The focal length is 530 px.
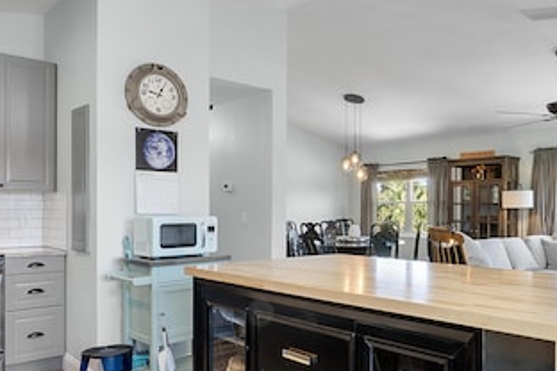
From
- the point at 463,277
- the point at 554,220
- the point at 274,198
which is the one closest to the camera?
the point at 463,277

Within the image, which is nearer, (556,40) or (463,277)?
(463,277)

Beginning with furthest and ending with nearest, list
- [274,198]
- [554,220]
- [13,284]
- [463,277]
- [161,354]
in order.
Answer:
[554,220]
[274,198]
[13,284]
[161,354]
[463,277]

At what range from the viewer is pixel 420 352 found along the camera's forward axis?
1.44 m

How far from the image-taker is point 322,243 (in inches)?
321

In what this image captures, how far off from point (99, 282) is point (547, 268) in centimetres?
511

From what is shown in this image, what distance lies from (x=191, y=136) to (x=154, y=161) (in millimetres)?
339

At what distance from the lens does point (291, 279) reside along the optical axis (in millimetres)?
1985

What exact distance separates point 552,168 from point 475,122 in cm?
125

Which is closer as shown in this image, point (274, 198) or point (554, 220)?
point (274, 198)

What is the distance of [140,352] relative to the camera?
357cm

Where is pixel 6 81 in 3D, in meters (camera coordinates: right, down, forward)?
(-1.80, -0.70, 4.10)

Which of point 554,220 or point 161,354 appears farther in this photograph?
point 554,220

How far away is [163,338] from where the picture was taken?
3.29 meters

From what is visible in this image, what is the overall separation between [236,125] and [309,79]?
2.00m

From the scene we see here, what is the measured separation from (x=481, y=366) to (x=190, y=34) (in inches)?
127

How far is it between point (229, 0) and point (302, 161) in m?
5.11

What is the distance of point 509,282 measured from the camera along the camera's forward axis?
1.81 m

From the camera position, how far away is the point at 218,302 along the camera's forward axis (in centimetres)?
229

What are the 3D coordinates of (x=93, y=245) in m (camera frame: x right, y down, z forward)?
(-1.13, 0.39, 3.64)

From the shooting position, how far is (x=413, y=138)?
882 centimetres

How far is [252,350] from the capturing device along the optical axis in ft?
6.90

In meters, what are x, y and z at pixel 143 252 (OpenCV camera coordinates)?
(-0.79, 0.42, 3.48)
